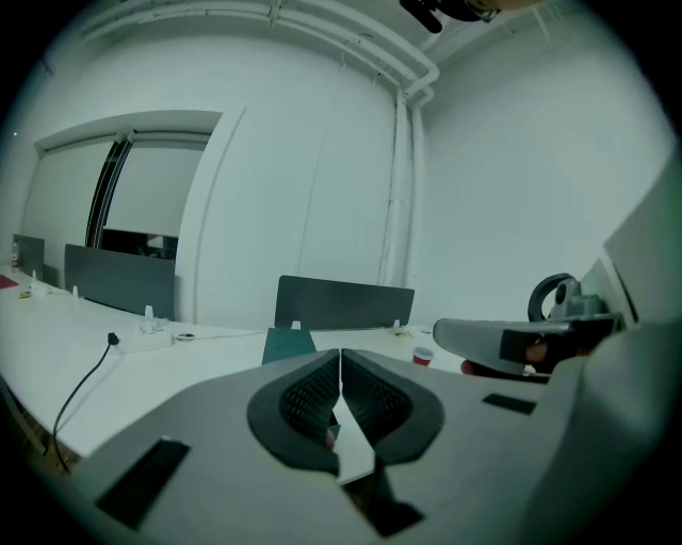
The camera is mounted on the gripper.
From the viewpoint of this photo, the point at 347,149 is 83.5 centimeters away.
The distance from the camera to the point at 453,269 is 95.0 centimeters.
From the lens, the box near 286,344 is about 45.3 centimeters away.
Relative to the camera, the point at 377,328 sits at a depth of 90.2 centimeters.
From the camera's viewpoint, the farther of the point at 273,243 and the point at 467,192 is the point at 467,192.
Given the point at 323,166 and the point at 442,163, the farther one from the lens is the point at 442,163.
